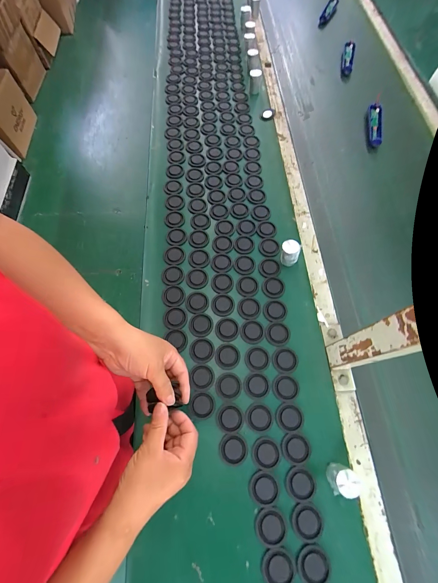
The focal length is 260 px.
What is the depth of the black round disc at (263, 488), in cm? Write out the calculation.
Endpoints: (262, 471), (262, 505)
Physical size: about 5.2 cm
Size in the image = 505 - 471 = 34 px
Distance from the camera = focal length * physical size / size in the image = 260 * 5.2 / 34 = 39.8 cm
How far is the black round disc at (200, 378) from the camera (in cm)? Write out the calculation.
Endpoints: (201, 365), (201, 389)
Physical size: about 4.4 cm
Size in the image = 389 - 365 = 24 px
Distance from the camera = focal length * physical size / size in the image = 260 * 4.4 / 24 = 47.7 cm
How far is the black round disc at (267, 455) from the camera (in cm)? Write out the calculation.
Endpoints: (266, 438), (266, 468)
Physical size: about 4.9 cm
Size in the image = 468 - 438 = 30 px
Distance from the camera = focal length * physical size / size in the image = 260 * 4.9 / 30 = 42.5 cm
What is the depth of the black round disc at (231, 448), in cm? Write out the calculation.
Endpoints: (233, 435), (233, 465)
Physical size: about 4.9 cm
Size in the image = 465 - 435 = 30 px
Distance from the camera = focal length * physical size / size in the image = 260 * 4.9 / 30 = 42.5 cm
